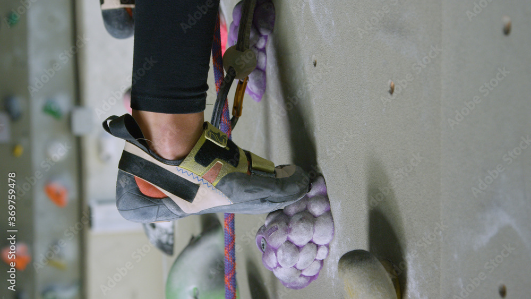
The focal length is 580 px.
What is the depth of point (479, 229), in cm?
50.3
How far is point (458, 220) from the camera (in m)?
0.518
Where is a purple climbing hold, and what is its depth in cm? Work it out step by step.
Pixel: (298, 238)
Edges: (280, 281), (322, 178)
Size in pixels = √((322 - 280)² + (281 - 178)²) = 111 px
Physical size ≈ 14.0 cm
Distance = focal length × physical size / size in pixels = 580 × 14.0 / 111 = 73.2 cm
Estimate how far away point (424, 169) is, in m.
0.544
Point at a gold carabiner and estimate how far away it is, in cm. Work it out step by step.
Pixel: (239, 97)
Edges: (235, 117), (245, 77)
Size in pixels = √((245 - 235)² + (117 - 77)²) = 41 px
Physical size ≈ 5.8 cm
Distance = focal length × physical size / size in pixels = 580 × 5.8 / 41 = 82.0 cm
